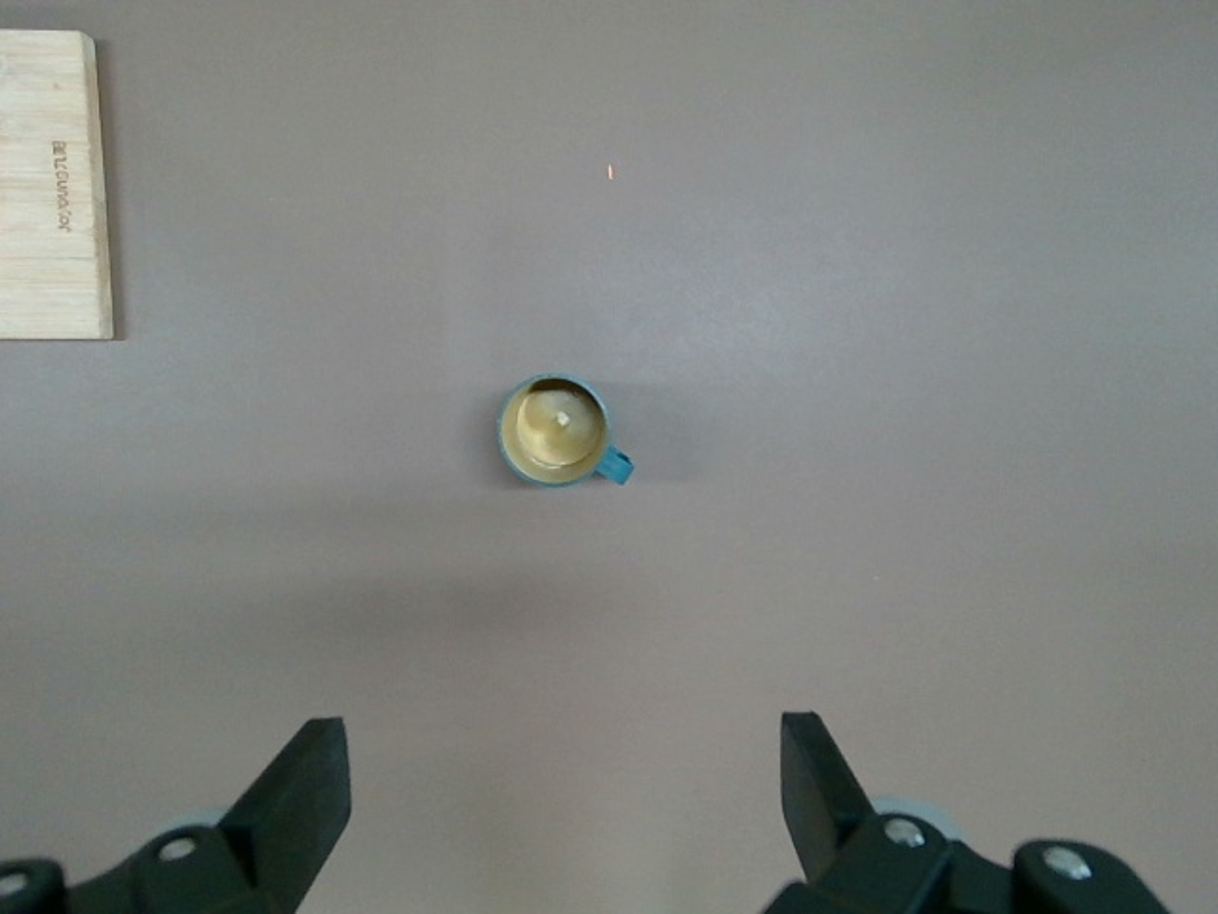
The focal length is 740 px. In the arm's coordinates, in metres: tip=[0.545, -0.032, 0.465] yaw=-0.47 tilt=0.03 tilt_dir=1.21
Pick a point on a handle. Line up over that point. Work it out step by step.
Handle: at (615, 465)
Where the gripper would land: (598, 485)
Offset right in the picture ≈ 0.015 m
Offset up in the picture ≈ 0.020 m
Picture right, in the arm's axes = (cos(yaw), sin(yaw)) = (cos(-0.47), sin(-0.47)) = (0.892, -0.453)
Picture up, in the arm's axes = (-sin(yaw), cos(yaw)) = (0.453, 0.892)
Move = offset right * picture right + offset up * picture up = 0.015 * (0.892, -0.453) + 0.020 * (0.453, 0.892) = (0.022, 0.011) m
Goal = tip + move = (0.545, -0.032) + (0.022, 0.011) = (0.567, -0.021) m
Distance to move = sqrt(0.022^2 + 0.011^2) = 0.025 m
Lined up before the move (within 0.02 m)? 0.025 >= 0.02, so no
